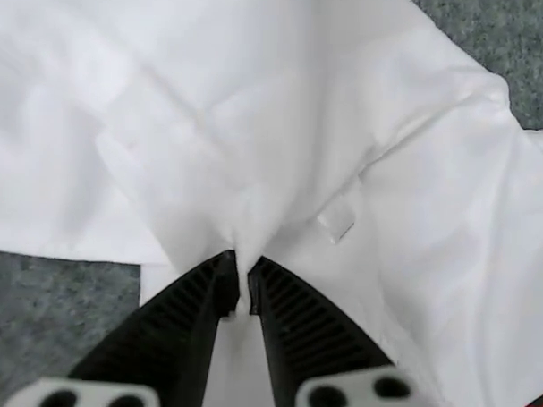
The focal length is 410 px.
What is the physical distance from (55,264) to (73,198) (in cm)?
2.4

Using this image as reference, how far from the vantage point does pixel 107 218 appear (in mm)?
139

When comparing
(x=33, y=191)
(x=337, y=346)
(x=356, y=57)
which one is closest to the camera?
(x=337, y=346)

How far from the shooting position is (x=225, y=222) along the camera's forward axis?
5.76 inches

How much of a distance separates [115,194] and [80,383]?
7.7cm

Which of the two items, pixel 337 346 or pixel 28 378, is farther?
pixel 28 378

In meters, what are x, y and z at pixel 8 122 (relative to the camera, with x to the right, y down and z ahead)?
(-0.086, -0.027, 0.130)

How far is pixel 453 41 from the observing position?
0.185 meters

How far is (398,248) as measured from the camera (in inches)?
6.56

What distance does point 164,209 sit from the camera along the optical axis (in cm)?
14.2

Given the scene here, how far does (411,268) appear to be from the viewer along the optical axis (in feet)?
0.547

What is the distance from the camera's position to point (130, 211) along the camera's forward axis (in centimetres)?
14.1

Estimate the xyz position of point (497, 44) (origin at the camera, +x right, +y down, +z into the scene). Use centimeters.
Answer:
(10.5, -7.4, 19.3)

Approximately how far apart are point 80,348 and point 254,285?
0.223 ft

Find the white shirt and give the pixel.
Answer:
[277,103]

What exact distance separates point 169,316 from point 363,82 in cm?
11.6

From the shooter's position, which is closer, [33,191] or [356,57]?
[33,191]

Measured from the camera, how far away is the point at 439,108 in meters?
0.170
